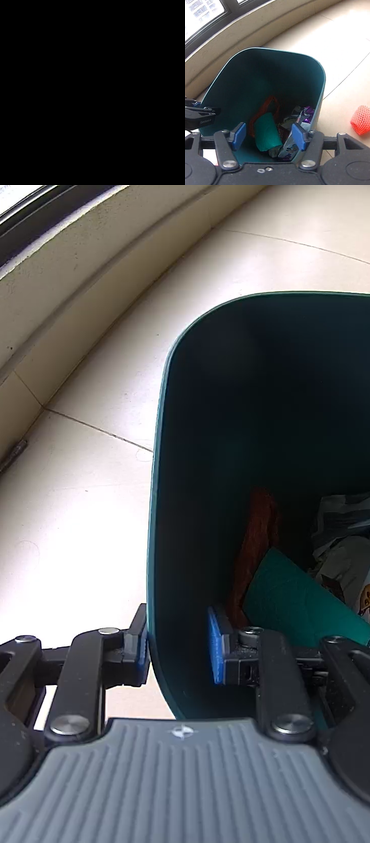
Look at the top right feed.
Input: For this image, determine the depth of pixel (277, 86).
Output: around 15.3 inches
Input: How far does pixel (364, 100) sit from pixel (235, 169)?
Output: around 21.0 inches
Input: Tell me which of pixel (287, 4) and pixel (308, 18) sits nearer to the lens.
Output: pixel (287, 4)
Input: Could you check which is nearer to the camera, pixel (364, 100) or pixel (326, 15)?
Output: pixel (364, 100)
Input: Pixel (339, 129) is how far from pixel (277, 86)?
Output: around 10.5 inches
